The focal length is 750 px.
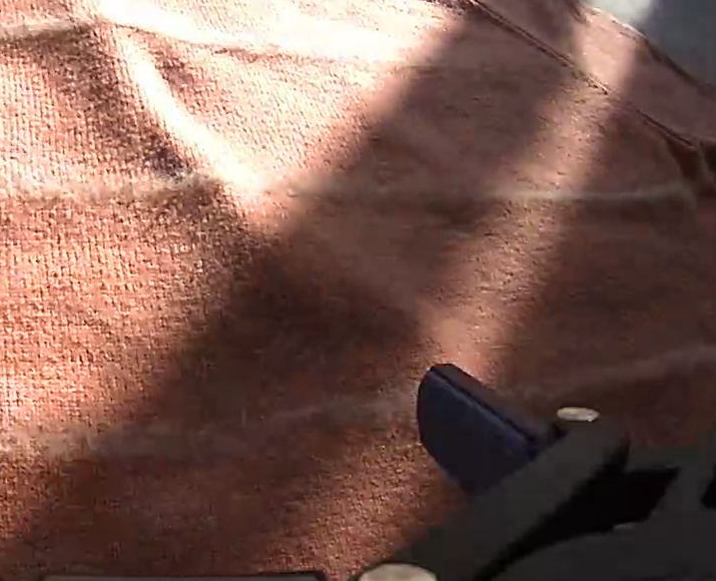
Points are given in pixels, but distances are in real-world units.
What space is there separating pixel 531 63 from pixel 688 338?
17.8cm

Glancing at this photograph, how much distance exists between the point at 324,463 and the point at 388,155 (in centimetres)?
14.1

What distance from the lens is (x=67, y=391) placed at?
0.641 ft

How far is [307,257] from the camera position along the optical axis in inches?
9.86

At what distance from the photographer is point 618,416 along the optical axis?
278 millimetres

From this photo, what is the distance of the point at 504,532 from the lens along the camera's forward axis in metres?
0.08

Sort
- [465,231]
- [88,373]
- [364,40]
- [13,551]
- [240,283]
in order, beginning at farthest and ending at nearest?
1. [364,40]
2. [465,231]
3. [240,283]
4. [88,373]
5. [13,551]

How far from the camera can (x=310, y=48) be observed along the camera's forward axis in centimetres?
33.5

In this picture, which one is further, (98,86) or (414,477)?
(98,86)

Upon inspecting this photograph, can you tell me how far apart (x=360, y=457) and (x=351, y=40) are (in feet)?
0.72

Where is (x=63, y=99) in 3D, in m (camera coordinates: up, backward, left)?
(0.071, -0.257, 0.109)

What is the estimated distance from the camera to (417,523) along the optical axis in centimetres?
21.7

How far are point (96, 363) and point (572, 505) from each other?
15.5 cm

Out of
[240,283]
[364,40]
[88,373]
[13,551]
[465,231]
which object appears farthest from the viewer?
[364,40]

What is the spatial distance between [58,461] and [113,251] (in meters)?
0.07

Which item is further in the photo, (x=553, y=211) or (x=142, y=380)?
(x=553, y=211)

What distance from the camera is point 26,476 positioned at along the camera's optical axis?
0.18 m

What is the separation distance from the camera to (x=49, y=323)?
0.20 meters

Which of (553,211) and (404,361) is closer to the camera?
(404,361)

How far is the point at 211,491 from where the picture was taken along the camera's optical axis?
19.8 cm

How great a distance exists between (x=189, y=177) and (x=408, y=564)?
0.20 metres

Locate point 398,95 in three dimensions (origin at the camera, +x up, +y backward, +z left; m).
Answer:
(0.089, -0.338, -0.021)

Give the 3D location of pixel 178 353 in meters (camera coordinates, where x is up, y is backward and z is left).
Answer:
(-0.019, -0.216, 0.053)
